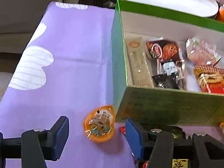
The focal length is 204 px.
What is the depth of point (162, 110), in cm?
22.4
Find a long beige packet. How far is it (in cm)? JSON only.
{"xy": [138, 62], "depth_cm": 31.2}
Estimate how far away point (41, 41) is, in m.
0.336
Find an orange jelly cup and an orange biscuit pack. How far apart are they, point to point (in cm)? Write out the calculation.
Orange jelly cup: pixel (99, 124), depth ≈ 22.6 cm
Orange biscuit pack: pixel (222, 79), depth ≈ 28.7 cm
Difference in the image plane ≈ 20.8 cm
Depth difference = 28.7 - 22.6 = 6.1 cm
Distance = √(difference in the image plane² + depth difference²) = √(20.8² + 6.1²) = 21.7 cm
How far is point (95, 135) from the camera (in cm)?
21.8
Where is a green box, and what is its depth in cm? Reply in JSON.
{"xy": [191, 107], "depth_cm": 21.9}
